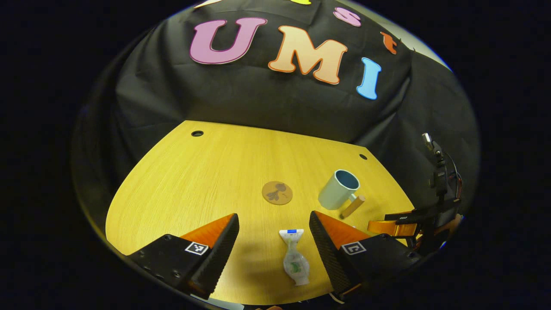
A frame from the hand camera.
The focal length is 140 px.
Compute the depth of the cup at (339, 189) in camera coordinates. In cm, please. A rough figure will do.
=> 28
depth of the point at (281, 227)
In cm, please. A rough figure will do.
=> 27
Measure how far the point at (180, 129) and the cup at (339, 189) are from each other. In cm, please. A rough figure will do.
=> 65
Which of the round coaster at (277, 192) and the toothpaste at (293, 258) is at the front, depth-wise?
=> toothpaste
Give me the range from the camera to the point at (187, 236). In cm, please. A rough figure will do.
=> 8
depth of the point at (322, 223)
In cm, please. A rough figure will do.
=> 11
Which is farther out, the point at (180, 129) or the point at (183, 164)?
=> point at (180, 129)
